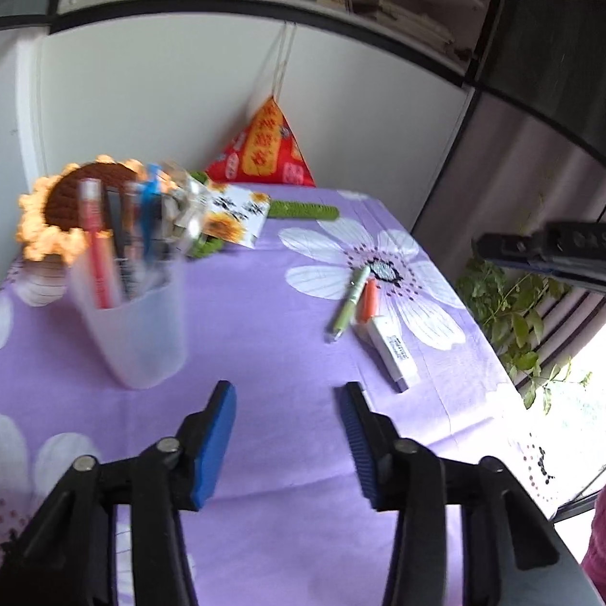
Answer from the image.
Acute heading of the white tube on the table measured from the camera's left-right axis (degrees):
67 deg
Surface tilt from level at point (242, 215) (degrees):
8 deg
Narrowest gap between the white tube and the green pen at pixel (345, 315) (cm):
1.8 cm
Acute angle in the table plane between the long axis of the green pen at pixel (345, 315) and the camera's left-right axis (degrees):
67 deg
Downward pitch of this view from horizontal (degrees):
44 deg
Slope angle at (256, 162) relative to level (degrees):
61 deg
